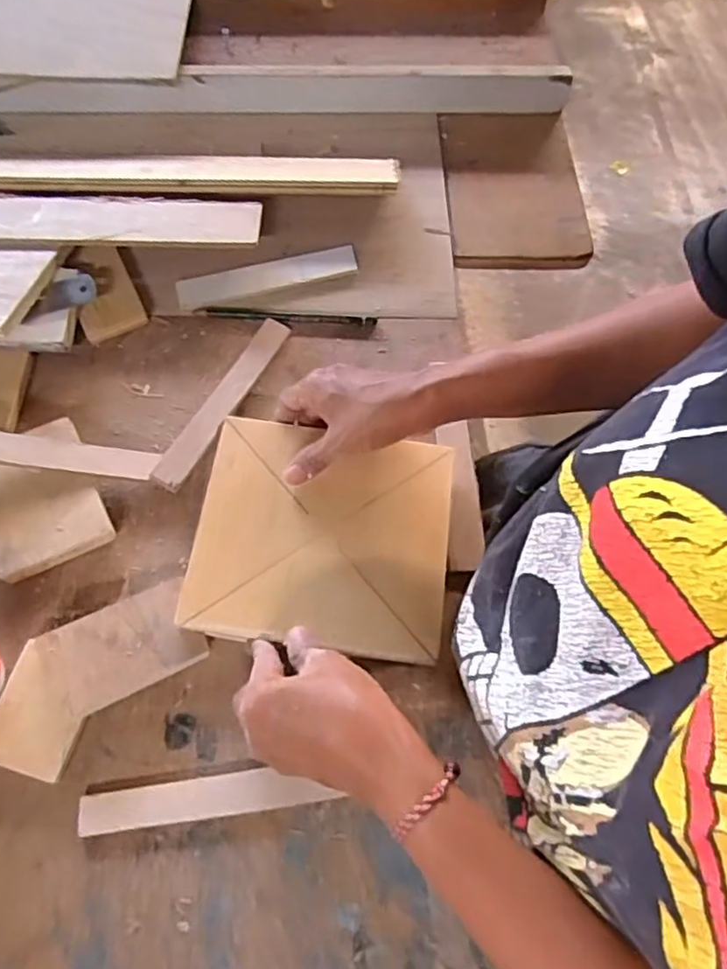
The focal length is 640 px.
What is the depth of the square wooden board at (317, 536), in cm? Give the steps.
Endpoints: (197, 523), (448, 557)
True size ≈ 16.9 cm
Size in the image = √((448 - 197)² + (557 - 523)²) = 253 px
Depth = focal length × true size / size in the image = 640 × 16.9 / 253 = 42.8 cm
